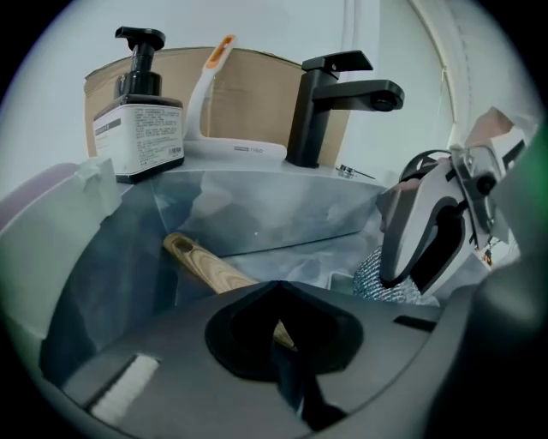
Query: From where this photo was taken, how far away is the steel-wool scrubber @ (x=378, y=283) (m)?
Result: Roughly 0.102 m
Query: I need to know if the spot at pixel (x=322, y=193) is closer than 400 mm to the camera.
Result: Yes
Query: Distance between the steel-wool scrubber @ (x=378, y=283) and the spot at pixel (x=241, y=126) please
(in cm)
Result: Roughly 31.0 cm
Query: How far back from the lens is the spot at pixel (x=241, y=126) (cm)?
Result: Roughly 21.0 cm
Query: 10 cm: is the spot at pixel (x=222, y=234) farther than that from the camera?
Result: Yes
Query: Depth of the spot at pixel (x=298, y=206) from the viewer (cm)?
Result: Roughly 18.0 cm
